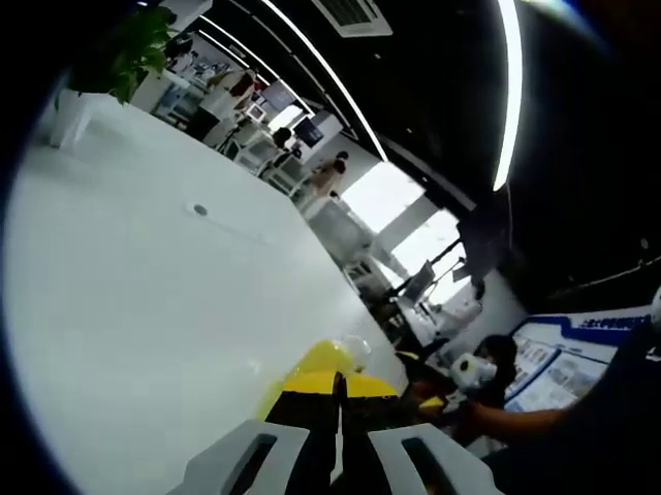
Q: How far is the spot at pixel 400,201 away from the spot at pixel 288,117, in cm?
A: 432.5
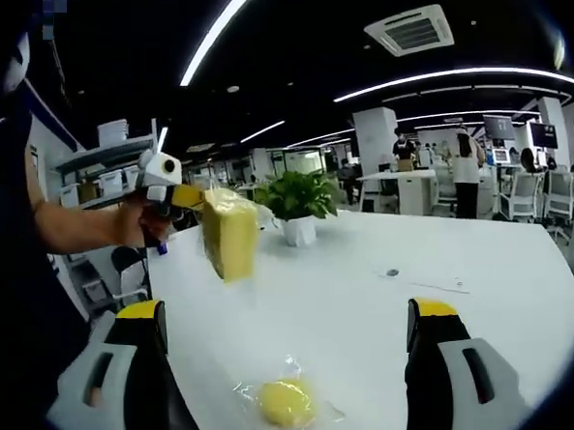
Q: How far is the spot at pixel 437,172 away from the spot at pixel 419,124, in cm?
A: 367.9
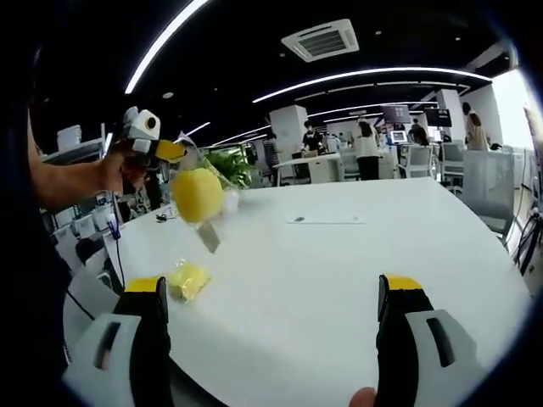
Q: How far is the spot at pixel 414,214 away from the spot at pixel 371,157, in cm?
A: 218.9
